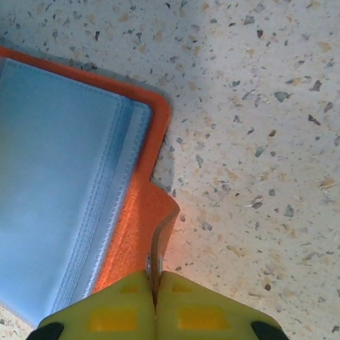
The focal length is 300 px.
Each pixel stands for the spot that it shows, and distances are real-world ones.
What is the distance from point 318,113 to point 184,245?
0.061 m

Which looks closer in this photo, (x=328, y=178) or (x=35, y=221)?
(x=328, y=178)

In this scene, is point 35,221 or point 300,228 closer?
point 300,228

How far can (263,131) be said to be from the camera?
3.87 inches

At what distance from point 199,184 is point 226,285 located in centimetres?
3.6

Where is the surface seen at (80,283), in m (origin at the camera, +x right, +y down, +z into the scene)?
(-0.035, 0.044, 0.115)

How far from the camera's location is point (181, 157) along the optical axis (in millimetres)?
107

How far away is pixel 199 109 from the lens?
10.4 cm

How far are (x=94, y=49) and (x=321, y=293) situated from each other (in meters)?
0.116

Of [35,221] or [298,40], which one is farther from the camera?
[35,221]

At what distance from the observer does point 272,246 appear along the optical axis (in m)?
0.098

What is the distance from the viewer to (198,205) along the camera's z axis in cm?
10.5

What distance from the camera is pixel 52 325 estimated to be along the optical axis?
61 millimetres

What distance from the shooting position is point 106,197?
111 mm

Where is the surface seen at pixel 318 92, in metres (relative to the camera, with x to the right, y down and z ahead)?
(0.044, -0.023, 0.093)

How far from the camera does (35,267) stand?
11.8 centimetres

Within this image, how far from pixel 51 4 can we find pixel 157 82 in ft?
0.193

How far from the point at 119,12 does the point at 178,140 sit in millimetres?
54

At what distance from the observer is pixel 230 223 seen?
0.335 ft

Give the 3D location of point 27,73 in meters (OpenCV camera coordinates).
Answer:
(-0.056, -0.038, 0.116)

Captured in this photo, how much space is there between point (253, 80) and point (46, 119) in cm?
7.6
